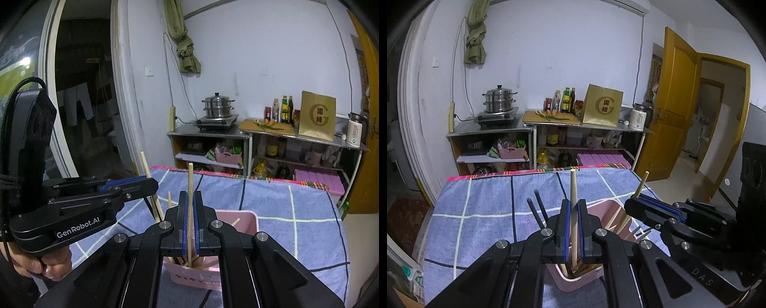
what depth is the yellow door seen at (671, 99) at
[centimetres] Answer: 119
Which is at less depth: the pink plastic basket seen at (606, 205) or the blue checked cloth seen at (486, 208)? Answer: pink plastic basket
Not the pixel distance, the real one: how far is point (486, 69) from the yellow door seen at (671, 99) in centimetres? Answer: 193
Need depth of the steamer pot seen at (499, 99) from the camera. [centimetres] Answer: 95
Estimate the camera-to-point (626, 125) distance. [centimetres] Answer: 128
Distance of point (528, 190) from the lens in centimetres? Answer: 44
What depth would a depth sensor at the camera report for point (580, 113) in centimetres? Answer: 122
